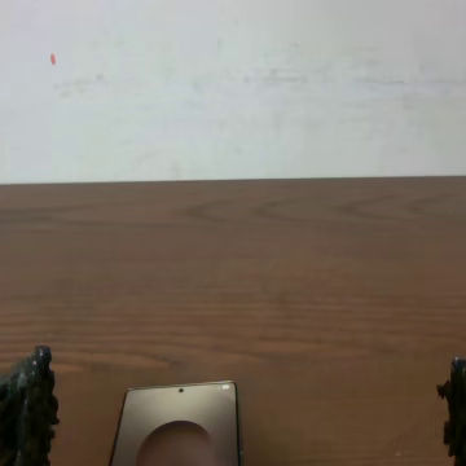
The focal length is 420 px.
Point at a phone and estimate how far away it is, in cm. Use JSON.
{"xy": [179, 418], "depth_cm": 27.2}
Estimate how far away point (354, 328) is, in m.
0.359
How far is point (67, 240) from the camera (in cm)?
46.4
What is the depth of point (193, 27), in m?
0.522
